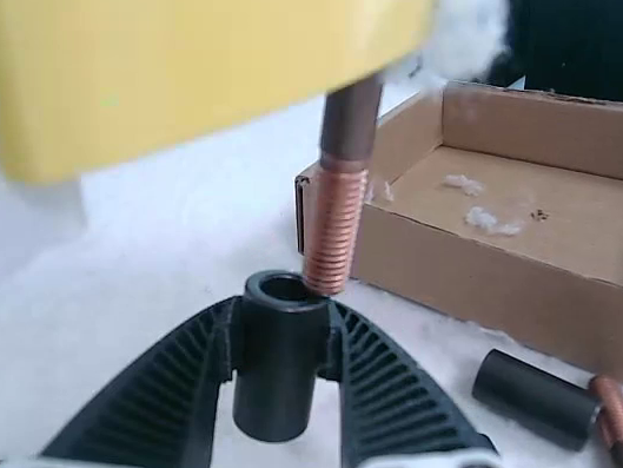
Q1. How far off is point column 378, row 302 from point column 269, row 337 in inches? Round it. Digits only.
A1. 4

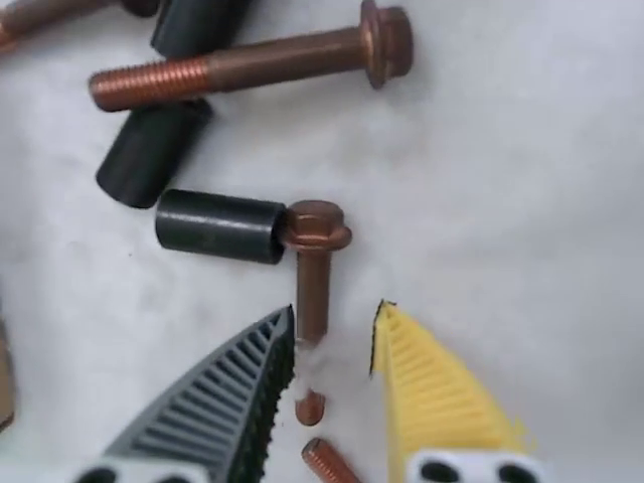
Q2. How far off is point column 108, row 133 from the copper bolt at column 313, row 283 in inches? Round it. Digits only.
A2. 3

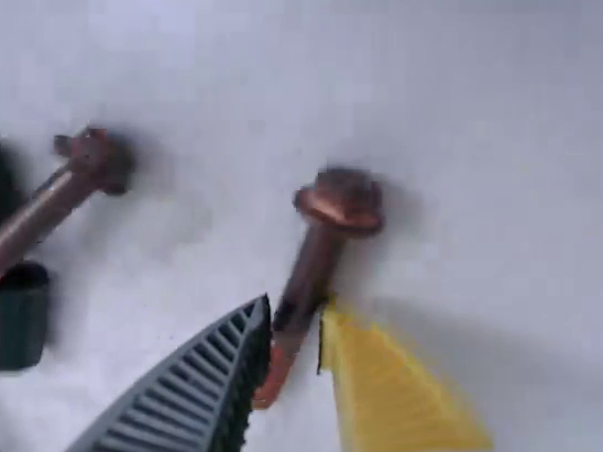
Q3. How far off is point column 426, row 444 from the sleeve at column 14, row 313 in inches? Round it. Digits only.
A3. 5

